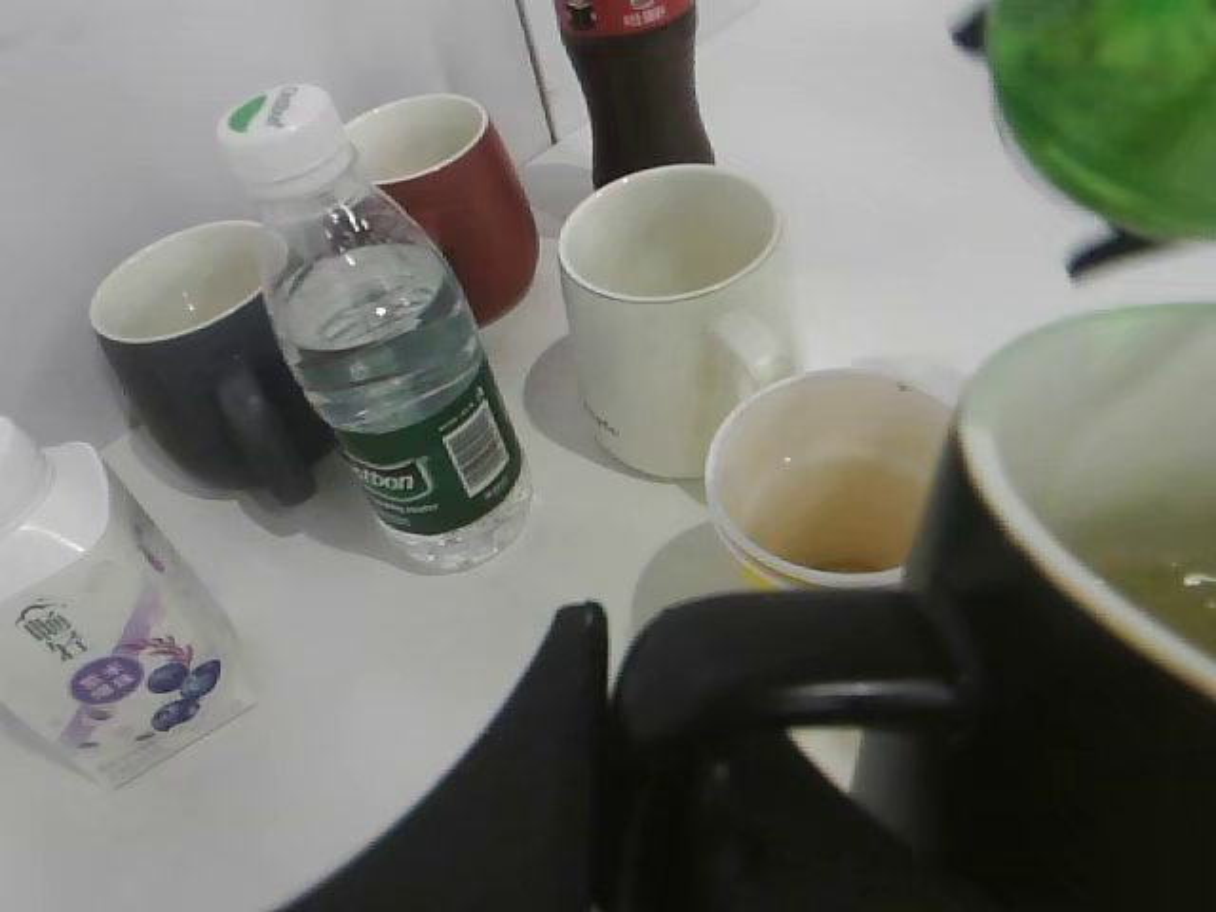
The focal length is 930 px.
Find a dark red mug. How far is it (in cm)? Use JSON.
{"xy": [447, 190], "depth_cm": 40.3}
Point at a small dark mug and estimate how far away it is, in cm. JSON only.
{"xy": [190, 352], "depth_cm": 34.0}
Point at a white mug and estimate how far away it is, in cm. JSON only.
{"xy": [675, 314], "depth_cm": 30.2}
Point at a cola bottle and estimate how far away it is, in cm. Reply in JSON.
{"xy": [633, 76], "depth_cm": 40.7}
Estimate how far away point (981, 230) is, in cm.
43.2
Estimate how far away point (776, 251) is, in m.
0.312
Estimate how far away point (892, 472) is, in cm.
27.9
